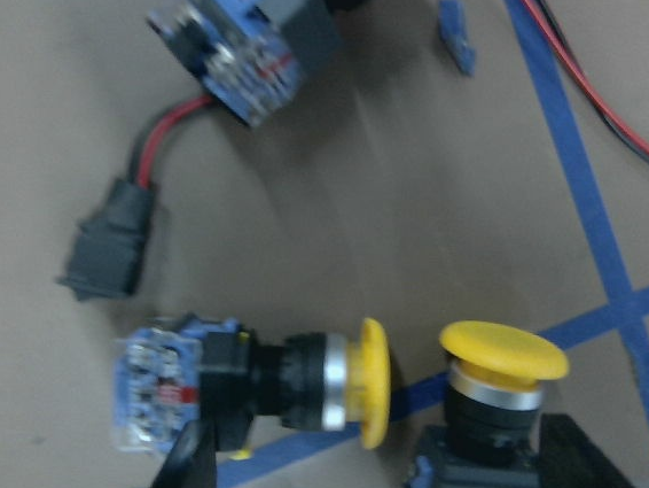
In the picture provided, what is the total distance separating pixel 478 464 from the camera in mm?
164

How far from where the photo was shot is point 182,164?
6.79 inches

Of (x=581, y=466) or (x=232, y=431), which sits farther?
(x=232, y=431)

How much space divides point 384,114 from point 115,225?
9.3cm

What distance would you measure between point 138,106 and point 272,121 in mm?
43

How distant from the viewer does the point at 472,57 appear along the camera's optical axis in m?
0.178

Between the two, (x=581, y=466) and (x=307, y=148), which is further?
(x=307, y=148)

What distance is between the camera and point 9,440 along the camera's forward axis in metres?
0.174

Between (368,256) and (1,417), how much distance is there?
13.0cm

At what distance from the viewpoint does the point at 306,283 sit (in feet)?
0.589

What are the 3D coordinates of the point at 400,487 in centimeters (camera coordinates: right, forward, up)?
(2.7, 19.0, -8.7)

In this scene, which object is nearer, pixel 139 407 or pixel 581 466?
pixel 581 466

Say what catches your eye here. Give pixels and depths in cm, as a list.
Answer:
- loose black connector [109, 255]: 15.8 cm

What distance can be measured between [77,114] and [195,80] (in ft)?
0.126

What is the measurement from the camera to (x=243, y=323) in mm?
179

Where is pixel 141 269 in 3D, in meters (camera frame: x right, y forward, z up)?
(-0.058, 0.170, -0.008)

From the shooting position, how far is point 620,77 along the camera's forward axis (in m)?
0.184

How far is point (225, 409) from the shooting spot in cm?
14.9
